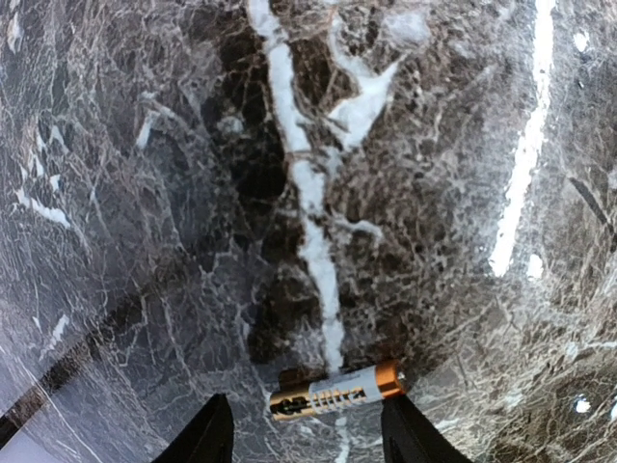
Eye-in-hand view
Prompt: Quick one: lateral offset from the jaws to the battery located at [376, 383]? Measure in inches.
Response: The TCP must translate sideways to align with the battery located at [376, 383], by 0.7 in to the right.

